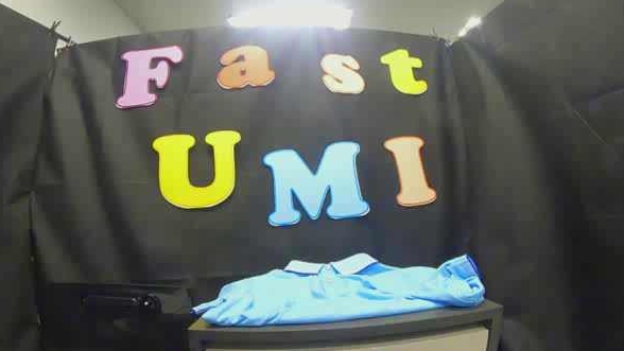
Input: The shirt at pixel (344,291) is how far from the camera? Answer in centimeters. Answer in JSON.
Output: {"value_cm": 48.5}
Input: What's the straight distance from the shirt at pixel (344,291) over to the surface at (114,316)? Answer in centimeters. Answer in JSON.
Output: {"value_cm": 46.9}
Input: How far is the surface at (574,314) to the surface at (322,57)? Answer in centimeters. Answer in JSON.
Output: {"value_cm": 140.4}
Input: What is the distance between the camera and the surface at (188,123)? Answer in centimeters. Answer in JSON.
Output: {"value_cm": 123.4}
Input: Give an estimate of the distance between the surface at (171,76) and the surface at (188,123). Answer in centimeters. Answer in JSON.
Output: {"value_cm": 26.0}
